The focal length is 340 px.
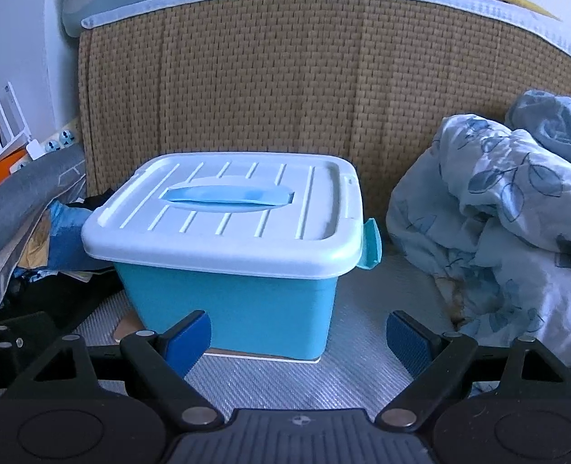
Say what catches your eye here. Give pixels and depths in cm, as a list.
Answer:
- turquoise storage box (233,302): 30.0 cm
- tan woven headboard (297,98): 50.9 cm
- light blue handle (229,198): 31.7 cm
- white quilt (537,244): 23.9 cm

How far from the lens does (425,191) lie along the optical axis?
415mm

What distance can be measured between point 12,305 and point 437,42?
0.752 metres

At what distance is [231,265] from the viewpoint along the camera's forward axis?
0.818 ft

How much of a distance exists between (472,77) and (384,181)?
0.785 ft

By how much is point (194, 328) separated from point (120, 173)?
1.921 ft

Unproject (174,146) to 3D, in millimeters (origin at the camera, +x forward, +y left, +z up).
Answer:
(564, 198, 151)

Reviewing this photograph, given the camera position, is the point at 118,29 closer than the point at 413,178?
No

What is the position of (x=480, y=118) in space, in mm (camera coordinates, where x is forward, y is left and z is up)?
(353, -241, 143)

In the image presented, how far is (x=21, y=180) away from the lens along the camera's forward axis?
44.0 centimetres

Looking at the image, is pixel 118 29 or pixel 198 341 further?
pixel 118 29

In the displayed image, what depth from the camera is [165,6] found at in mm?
455

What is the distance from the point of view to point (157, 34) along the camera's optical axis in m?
0.481

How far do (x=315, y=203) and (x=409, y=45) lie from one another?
0.345 metres

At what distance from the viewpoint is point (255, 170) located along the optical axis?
36.6 centimetres

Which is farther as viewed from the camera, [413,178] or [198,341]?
[413,178]

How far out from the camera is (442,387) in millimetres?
62

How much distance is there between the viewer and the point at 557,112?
0.950 feet
